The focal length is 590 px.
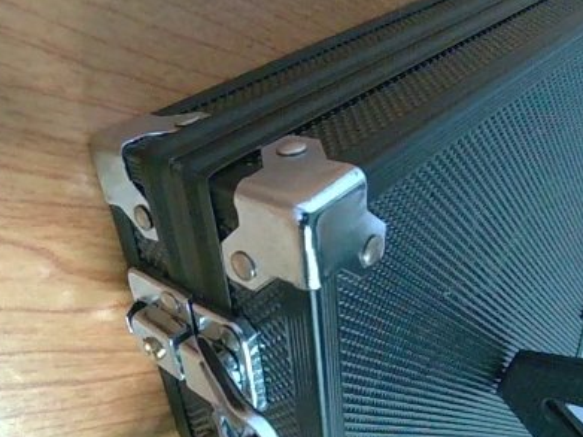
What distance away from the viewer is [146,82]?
0.136 metres

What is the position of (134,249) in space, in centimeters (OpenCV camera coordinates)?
(-3.7, 0.7, 13.6)

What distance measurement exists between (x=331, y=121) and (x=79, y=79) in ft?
0.176

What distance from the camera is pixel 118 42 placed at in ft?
0.421

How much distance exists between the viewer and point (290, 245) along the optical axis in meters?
0.095

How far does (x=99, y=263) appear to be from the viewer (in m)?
0.138

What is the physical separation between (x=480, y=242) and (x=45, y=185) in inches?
4.21

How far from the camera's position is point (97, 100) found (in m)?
0.128

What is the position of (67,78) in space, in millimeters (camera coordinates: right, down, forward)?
(-46, -29, 121)

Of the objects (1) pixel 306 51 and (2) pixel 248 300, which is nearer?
(2) pixel 248 300

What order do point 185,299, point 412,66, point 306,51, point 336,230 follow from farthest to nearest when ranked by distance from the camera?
point 306,51 → point 412,66 → point 185,299 → point 336,230

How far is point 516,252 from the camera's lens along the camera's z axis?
0.586 ft

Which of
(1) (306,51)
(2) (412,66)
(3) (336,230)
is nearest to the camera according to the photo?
(3) (336,230)

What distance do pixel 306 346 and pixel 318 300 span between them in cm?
1.1

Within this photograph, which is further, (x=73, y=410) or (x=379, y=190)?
(x=73, y=410)

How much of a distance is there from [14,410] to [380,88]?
112mm

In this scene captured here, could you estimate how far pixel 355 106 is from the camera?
0.126 meters

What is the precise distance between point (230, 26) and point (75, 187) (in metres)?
0.057

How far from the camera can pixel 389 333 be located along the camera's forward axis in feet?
0.416

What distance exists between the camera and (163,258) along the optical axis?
0.127 meters

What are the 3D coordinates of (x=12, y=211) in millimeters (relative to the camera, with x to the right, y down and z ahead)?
(-58, -2, 118)

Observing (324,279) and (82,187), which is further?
(82,187)
